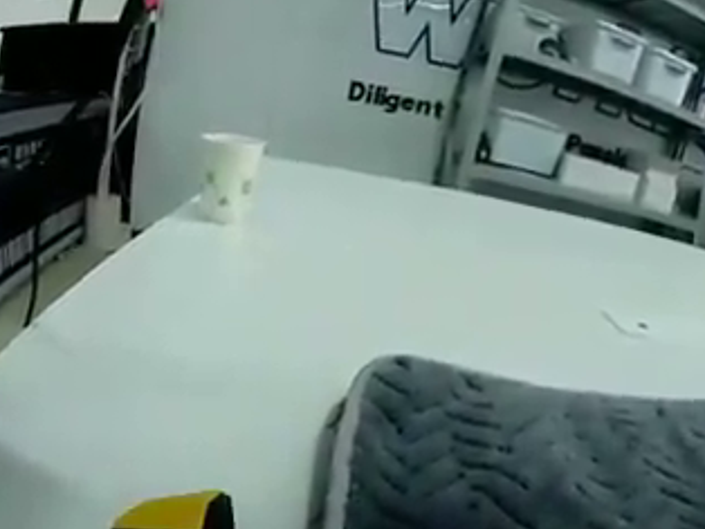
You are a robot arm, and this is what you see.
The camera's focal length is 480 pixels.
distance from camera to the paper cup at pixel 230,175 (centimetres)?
46.8 cm.
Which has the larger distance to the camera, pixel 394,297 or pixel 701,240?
Pixel 701,240.
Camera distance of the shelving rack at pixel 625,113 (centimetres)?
246.2 cm.
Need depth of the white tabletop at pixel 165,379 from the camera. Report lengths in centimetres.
23.3 cm.
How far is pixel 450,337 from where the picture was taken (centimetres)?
32.5 cm.
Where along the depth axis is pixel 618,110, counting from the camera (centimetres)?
245.9 cm.
